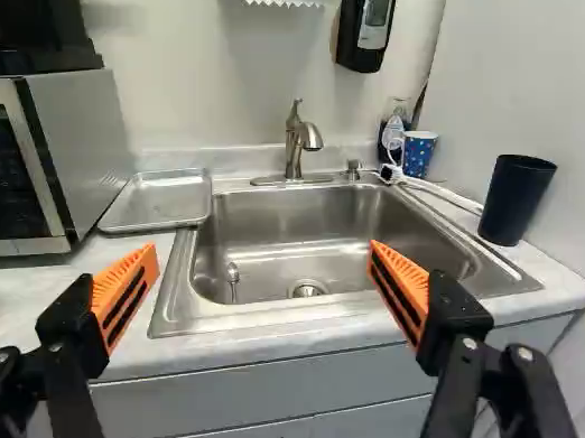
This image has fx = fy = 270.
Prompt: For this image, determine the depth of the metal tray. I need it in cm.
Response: 71.5

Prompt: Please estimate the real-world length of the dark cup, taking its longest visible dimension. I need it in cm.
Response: 18.0

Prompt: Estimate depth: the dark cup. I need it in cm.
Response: 46.8

